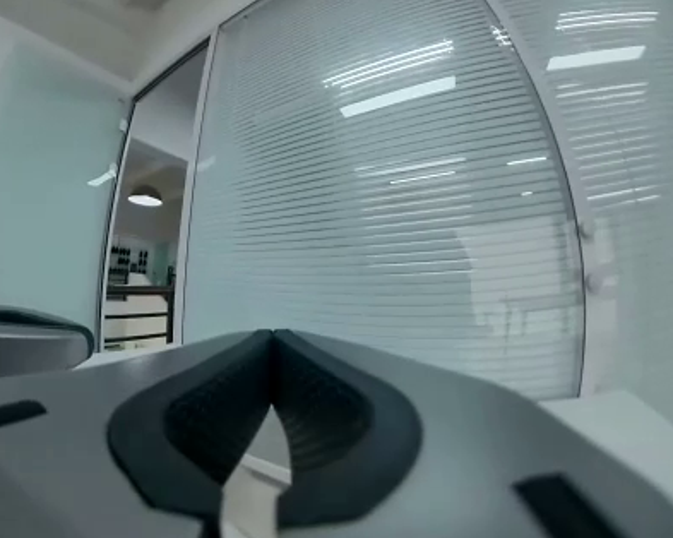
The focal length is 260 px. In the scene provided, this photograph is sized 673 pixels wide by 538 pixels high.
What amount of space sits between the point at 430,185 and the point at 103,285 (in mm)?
1804

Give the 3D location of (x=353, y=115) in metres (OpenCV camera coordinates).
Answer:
(0.060, -0.389, 0.601)

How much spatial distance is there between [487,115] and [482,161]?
0.108 m

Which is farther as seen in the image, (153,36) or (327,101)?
(153,36)

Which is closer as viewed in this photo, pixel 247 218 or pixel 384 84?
pixel 384 84

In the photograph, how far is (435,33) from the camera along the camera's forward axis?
19.77 inches

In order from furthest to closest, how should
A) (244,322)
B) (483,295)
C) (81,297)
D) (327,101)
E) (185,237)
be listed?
(81,297) > (185,237) > (244,322) > (327,101) > (483,295)

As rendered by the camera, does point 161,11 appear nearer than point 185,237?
No

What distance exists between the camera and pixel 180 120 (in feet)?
6.062

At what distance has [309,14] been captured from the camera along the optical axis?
647 mm

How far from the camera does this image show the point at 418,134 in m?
0.543

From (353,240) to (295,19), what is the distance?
2.800 ft

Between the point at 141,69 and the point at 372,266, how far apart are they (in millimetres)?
2156

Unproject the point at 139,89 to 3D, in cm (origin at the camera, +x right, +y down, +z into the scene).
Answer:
(-131.4, -119.5, 114.1)

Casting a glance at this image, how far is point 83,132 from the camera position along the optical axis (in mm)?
951

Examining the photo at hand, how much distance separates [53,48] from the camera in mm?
590

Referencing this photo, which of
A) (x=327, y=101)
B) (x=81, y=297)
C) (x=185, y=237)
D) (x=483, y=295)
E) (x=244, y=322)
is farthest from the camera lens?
(x=81, y=297)

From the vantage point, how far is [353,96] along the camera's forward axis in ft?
1.962

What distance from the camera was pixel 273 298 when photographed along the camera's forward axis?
68.9cm

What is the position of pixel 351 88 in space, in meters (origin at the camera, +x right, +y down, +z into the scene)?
(0.064, -0.479, 0.600)

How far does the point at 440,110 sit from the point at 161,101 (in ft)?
7.587

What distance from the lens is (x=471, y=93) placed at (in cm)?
48.9

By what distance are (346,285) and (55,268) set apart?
5.299 feet
